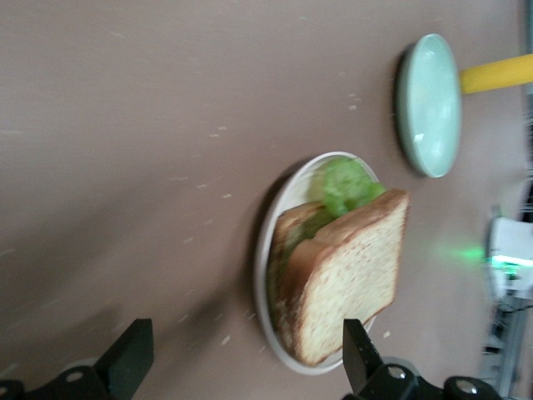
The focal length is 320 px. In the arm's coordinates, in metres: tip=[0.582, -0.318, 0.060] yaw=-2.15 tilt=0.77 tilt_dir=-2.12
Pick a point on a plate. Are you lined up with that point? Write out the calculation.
Plate: at (266, 250)
Going straight down, the gripper lands at: (178, 292)
Error right in the picture ≈ 0.062 m
Error up in the picture ≈ 0.022 m
Picture right, in the arm's axes = (cos(yaw), sin(yaw)) = (cos(-2.15), sin(-2.15)) = (-0.547, -0.837)
Picture up, in the arm's axes = (-sin(yaw), cos(yaw)) = (0.837, -0.547)
Move = error right × picture right + error up × picture up = 0.062 × (-0.547, -0.837) + 0.022 × (0.837, -0.547) = (-0.015, -0.064) m
Goal = tip + move = (0.582, -0.318) + (-0.015, -0.064) = (0.567, -0.382) m
Distance to move = √((-0.015)² + (-0.064)²) = 0.066 m
Lined up (within 0.02 m)? 0.066 ≥ 0.02, so no
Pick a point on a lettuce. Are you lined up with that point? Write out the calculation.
Lettuce: at (346, 186)
Going straight down, the gripper lands at: (178, 292)
Error right in the picture ≈ 0.153 m
Error up in the picture ≈ 0.068 m
Picture right, in the arm's axes = (cos(yaw), sin(yaw)) = (cos(-2.15), sin(-2.15)) = (-0.547, -0.837)
Picture up, in the arm's axes = (-sin(yaw), cos(yaw)) = (0.837, -0.547)
Move = error right × picture right + error up × picture up = 0.153 × (-0.547, -0.837) + 0.068 × (0.837, -0.547) = (-0.027, -0.165) m
Goal = tip + move = (0.582, -0.318) + (-0.027, -0.165) = (0.555, -0.483) m
Distance to move = √((-0.027)² + (-0.165)²) = 0.167 m
Lined up (within 0.02 m)? 0.167 ≥ 0.02, so no
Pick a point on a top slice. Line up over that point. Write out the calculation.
Top slice: at (353, 279)
Going straight down, the gripper lands at: (178, 292)
Error right in the picture ≈ 0.111 m
Error up in the picture ≈ -0.003 m
Picture right, in the arm's axes = (cos(yaw), sin(yaw)) = (cos(-2.15), sin(-2.15)) = (-0.547, -0.837)
Picture up, in the arm's axes = (-sin(yaw), cos(yaw)) = (0.837, -0.547)
Move = error right × picture right + error up × picture up = 0.111 × (-0.547, -0.837) + (-0.003) × (0.837, -0.547) = (-0.063, -0.091) m
Goal = tip + move = (0.582, -0.318) + (-0.063, -0.091) = (0.519, -0.409) m
Distance to move = √((-0.063)² + (-0.091)²) = 0.111 m
Lined up before moving (within 0.02 m)? 0.111 ≥ 0.02, so no
